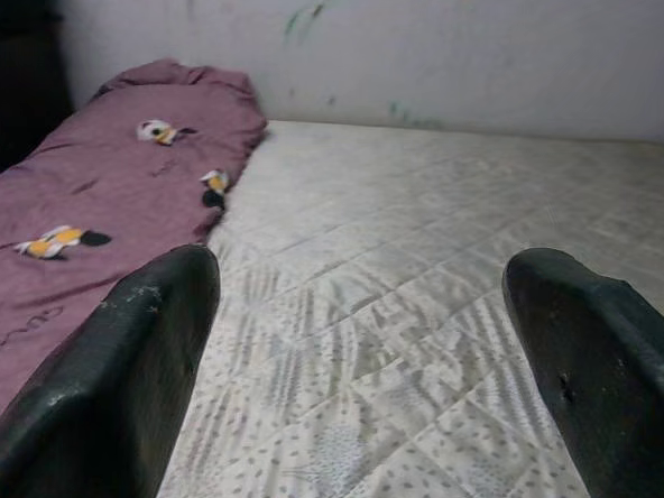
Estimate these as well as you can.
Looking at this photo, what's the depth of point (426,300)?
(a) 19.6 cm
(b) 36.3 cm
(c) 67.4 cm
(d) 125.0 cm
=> c
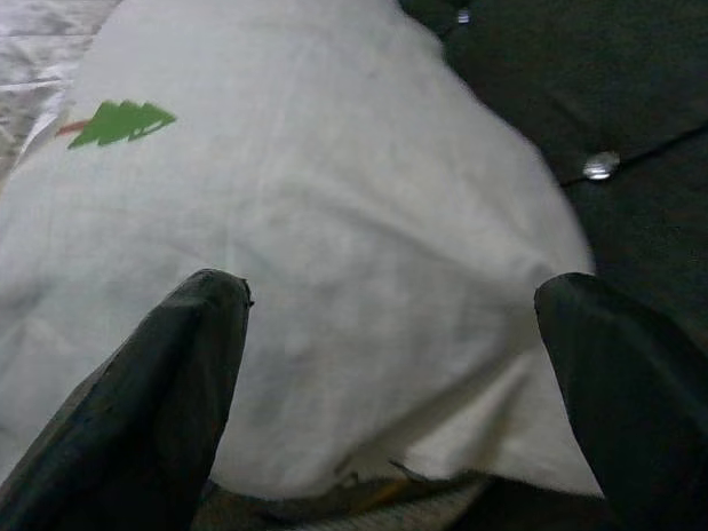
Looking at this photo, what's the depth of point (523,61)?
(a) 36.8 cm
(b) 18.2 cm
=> a
